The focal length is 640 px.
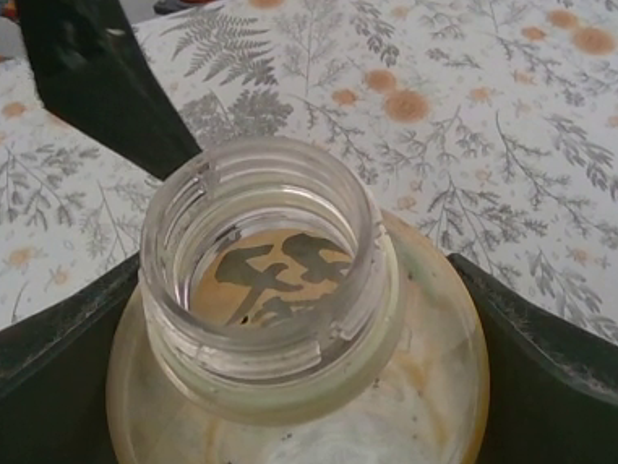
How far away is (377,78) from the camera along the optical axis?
58.2 cm

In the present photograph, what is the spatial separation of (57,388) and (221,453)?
0.082ft

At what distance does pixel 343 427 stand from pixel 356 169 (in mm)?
434

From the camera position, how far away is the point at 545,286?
44.9 cm

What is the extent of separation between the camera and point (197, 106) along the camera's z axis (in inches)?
22.57

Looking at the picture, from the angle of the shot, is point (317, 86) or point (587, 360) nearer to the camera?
point (587, 360)

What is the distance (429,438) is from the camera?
0.10 meters

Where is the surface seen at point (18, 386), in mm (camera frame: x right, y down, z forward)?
(-33, 18, 74)

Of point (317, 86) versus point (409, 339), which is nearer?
point (409, 339)

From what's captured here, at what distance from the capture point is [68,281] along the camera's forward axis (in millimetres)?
473

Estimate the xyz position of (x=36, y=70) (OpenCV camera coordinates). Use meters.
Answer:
(-0.088, -0.052, 0.203)

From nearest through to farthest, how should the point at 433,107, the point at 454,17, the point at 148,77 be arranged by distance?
the point at 148,77 → the point at 433,107 → the point at 454,17

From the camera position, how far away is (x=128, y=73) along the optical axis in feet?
0.62

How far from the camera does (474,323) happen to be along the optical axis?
10.7 centimetres

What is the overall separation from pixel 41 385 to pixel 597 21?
661 millimetres

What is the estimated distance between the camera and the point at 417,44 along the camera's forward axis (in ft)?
1.99

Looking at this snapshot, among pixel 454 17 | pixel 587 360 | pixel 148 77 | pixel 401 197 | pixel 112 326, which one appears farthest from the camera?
pixel 454 17

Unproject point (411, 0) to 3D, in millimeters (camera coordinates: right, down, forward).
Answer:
(107, -241, 648)

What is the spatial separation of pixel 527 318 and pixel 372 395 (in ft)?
0.09

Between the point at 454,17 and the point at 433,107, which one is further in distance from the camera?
the point at 454,17

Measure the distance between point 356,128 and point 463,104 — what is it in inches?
3.90

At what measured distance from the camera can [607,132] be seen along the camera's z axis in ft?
1.73

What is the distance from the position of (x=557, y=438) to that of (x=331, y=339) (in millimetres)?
30
